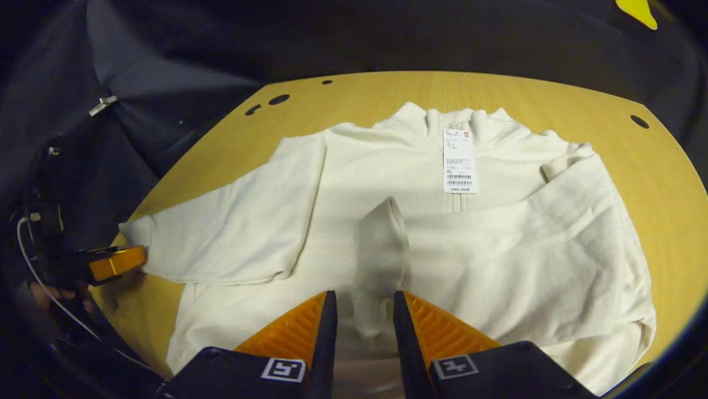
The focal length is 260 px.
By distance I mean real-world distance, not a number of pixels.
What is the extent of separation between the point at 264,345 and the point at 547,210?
0.249m

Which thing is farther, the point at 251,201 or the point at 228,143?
the point at 228,143

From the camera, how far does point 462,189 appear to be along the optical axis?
0.253 m

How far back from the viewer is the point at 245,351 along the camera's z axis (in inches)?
3.25

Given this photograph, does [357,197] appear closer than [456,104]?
Yes

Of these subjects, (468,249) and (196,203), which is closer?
(468,249)

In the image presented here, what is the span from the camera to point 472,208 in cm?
23.2

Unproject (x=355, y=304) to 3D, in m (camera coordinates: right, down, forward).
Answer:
(0.001, 0.093, 0.180)

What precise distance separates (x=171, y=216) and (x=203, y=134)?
48.8 centimetres

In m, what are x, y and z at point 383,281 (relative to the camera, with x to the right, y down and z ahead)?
(0.022, 0.070, 0.180)

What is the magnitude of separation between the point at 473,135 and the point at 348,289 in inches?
10.29

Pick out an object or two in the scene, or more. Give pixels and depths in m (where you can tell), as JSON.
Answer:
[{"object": "paper tag", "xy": [460, 160], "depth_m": 0.280}, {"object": "wooden table", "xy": [669, 196]}, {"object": "white garment", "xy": [503, 267], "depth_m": 0.174}]

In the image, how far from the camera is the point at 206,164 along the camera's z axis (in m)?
0.402

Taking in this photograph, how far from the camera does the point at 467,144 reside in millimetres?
292

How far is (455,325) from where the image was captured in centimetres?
10.2

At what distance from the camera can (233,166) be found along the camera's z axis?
0.377 metres

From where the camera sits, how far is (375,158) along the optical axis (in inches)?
12.40

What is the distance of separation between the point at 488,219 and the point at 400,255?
10.1cm
